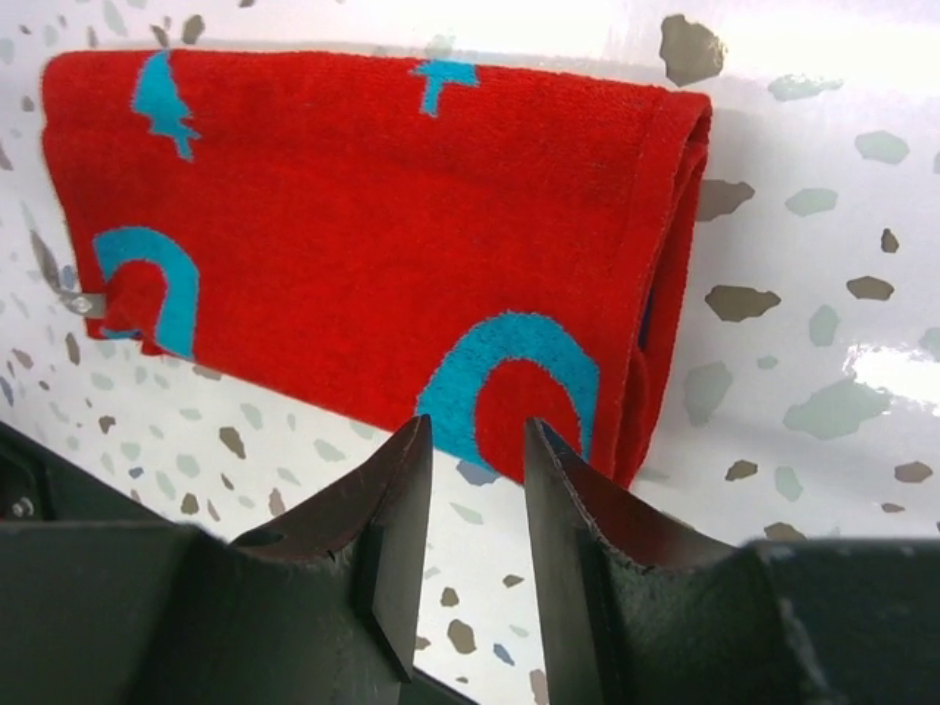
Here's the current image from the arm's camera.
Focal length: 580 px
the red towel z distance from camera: 19.2 centimeters
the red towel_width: 12.0 centimeters
